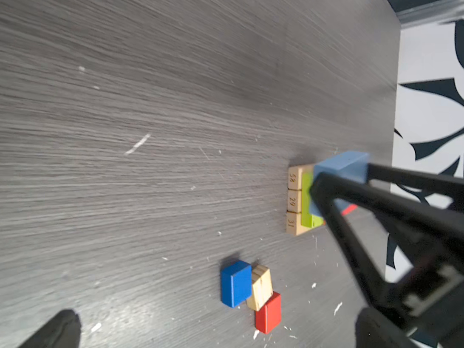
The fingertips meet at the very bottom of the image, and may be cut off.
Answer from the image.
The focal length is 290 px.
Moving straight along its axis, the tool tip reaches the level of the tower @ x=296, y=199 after 22 centimetres.
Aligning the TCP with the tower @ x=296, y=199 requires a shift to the right.
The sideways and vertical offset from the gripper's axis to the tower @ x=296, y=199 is 10 centimetres right and 10 centimetres down.
